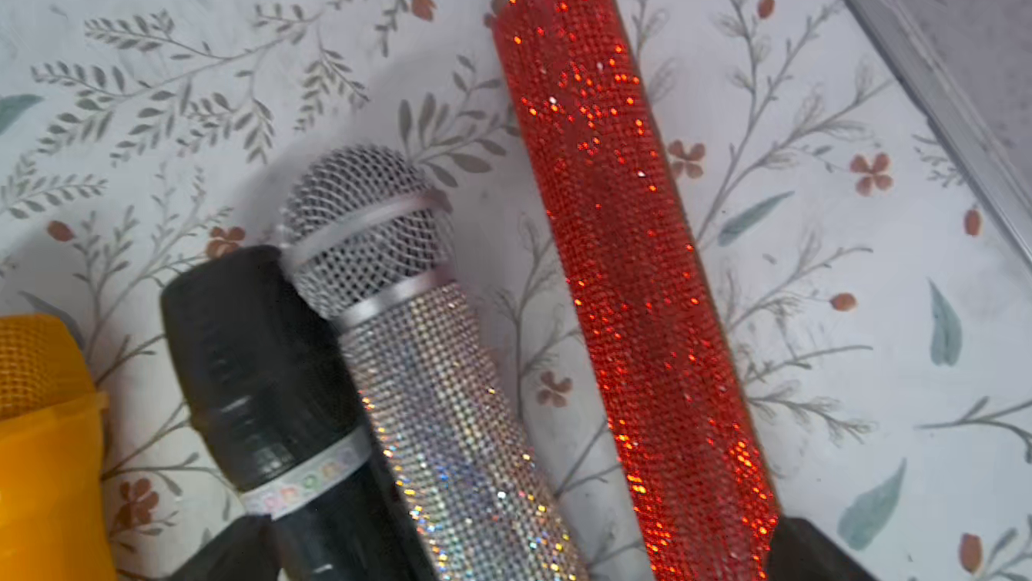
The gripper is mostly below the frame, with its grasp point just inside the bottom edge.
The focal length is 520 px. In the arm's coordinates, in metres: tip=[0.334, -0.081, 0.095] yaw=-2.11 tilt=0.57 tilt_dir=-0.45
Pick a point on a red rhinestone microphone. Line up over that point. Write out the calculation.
Red rhinestone microphone: at (633, 270)
Spot straight below the gripper: (537, 457)
Gap right in the image ≈ 0.028 m
Gap up in the image ≈ 0.053 m
Image right, in the arm's axes = (cos(yaw), sin(yaw)) = (cos(-2.11), sin(-2.11)) = (-0.513, -0.858)
Image up, in the arm's axes = (-sin(yaw), cos(yaw)) = (0.858, -0.513)
Move = gap right × image right + gap up × image up = 0.028 × (-0.513, -0.858) + 0.053 × (0.858, -0.513) = (0.031, -0.051) m
Target = tip + move = (0.334, -0.081) + (0.031, -0.051) = (0.365, -0.132) m
Length of the move = √(0.031² + (-0.051)²) = 0.060 m
Lined up to begin with (within 0.02 m)? 0.060 ≥ 0.02, so no
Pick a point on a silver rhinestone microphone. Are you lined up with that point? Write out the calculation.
Silver rhinestone microphone: at (366, 232)
Spot straight below the gripper: (537, 457)
Gap right in the image ≈ -0.046 m
Gap up in the image ≈ 0.061 m
Image right, in the arm's axes = (cos(yaw), sin(yaw)) = (cos(-2.11), sin(-2.11)) = (-0.513, -0.858)
Image up, in the arm's axes = (-sin(yaw), cos(yaw)) = (0.858, -0.513)
Move = gap right × image right + gap up × image up = -0.046 × (-0.513, -0.858) + 0.061 × (0.858, -0.513) = (0.076, 0.008) m
Target = tip + move = (0.334, -0.081) + (0.076, 0.008) = (0.410, -0.073) m
Length of the move = √(0.076² + 0.008²) = 0.076 m
Lined up (within 0.02 m)? 0.076 ≥ 0.02, so no
